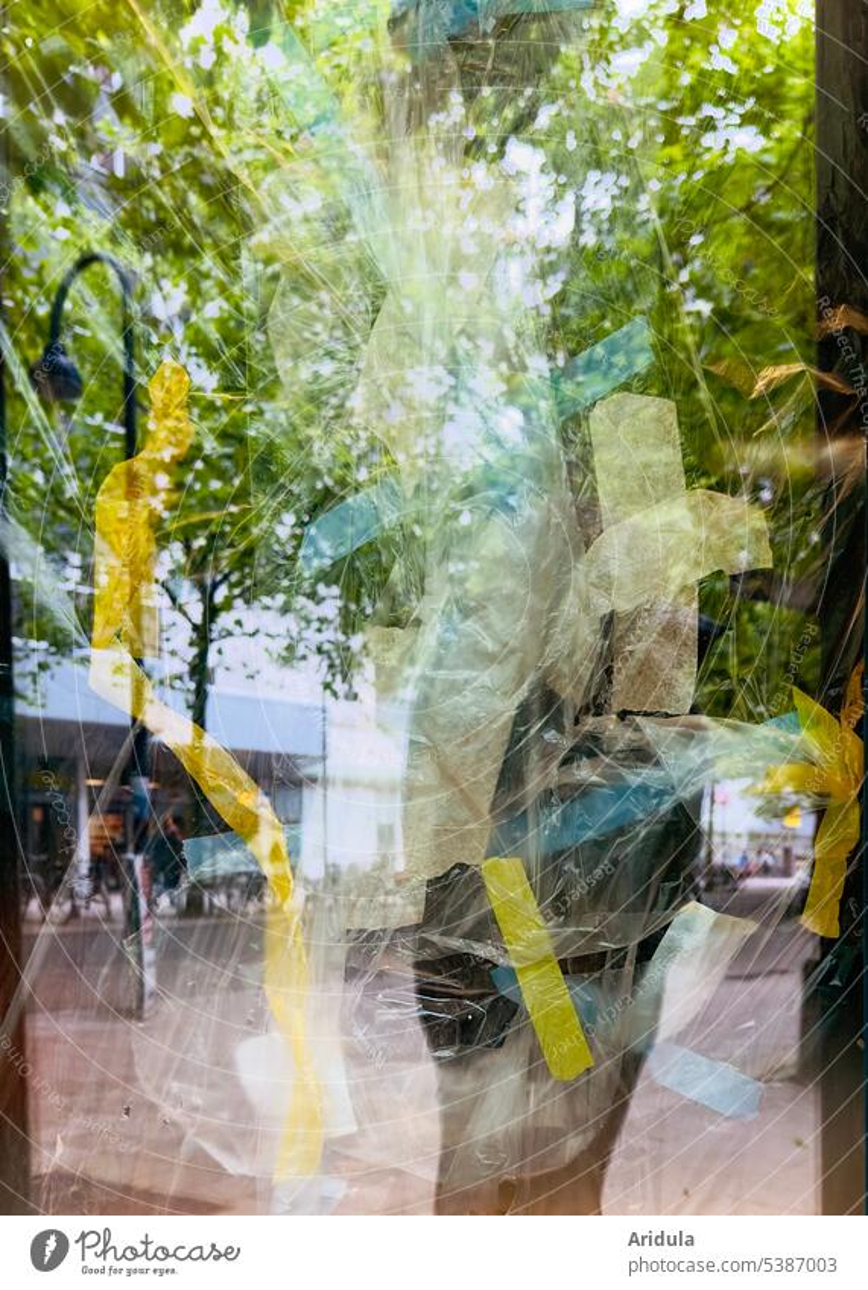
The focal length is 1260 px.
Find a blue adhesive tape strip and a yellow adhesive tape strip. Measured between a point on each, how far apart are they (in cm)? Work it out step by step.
Blue adhesive tape strip: at (706, 1081), depth ≈ 150.0 cm
Yellow adhesive tape strip: at (199, 746), depth ≈ 151.8 cm
Gap across the image ≈ 72.4 cm
Depth gap = 151.8 − 150.0 = 1.8 cm
Straight-line distance = √(gap across the image² + depth gap²) = √(72.4² + 1.8²) = 72.4 cm
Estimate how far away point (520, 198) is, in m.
1.52
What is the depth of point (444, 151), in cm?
151.0
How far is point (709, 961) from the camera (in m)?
1.50
